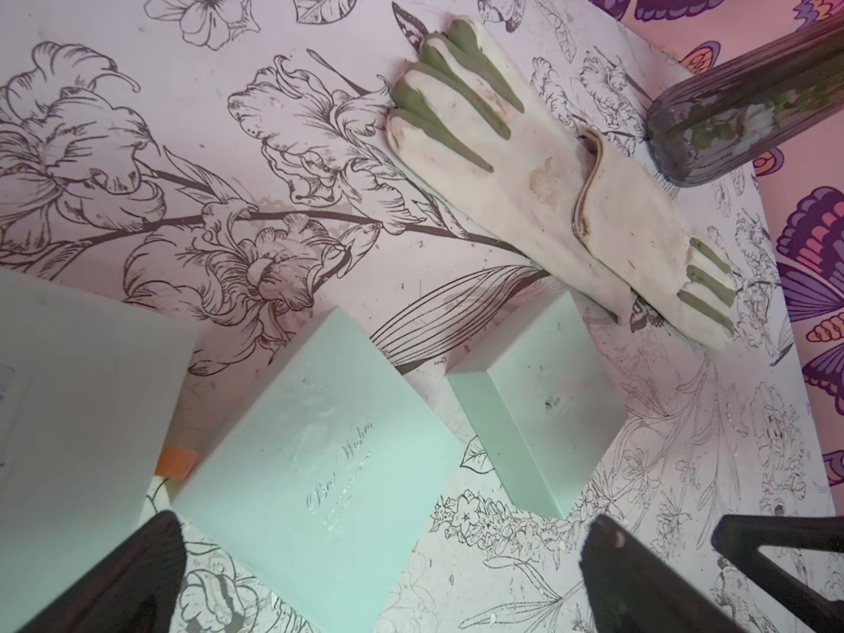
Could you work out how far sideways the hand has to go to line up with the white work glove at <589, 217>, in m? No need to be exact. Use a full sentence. Measured sideways from the fingers, the position of the white work glove at <589, 217> is 0.17 m to the right.
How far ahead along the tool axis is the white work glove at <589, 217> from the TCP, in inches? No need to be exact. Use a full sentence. Counting only the direction the gripper points, the white work glove at <589, 217> is ahead of the jaw tips by 10 in.
